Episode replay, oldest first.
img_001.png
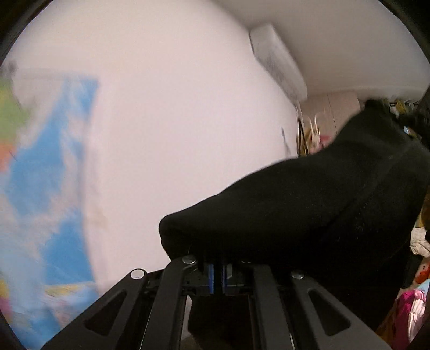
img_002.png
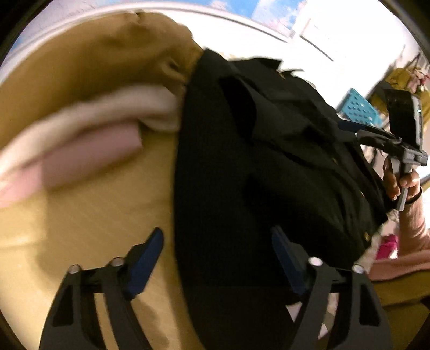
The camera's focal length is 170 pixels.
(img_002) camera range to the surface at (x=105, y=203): 5 inches
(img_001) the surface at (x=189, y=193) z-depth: 16 inches
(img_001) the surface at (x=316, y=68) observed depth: 45 inches
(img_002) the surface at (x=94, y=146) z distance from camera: 5 inches
